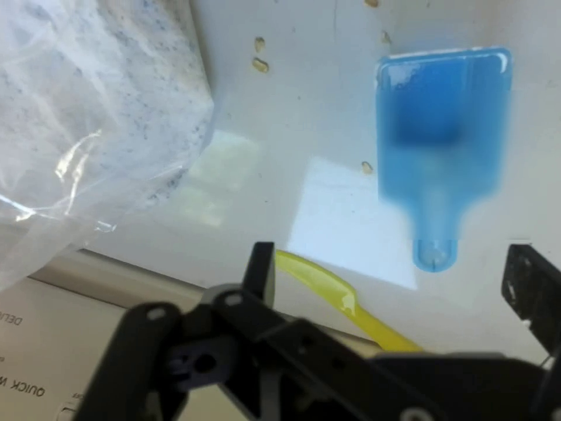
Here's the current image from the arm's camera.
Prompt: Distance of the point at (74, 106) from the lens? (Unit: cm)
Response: Close to 26.3 cm.

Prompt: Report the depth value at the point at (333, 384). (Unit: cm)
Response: I'd say 7.8 cm.

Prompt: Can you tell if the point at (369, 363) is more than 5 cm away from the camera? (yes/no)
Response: Yes.

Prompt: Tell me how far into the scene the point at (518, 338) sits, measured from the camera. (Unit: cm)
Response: The point at (518, 338) sits about 32.9 cm away.

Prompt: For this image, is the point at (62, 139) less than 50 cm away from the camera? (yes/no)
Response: Yes.

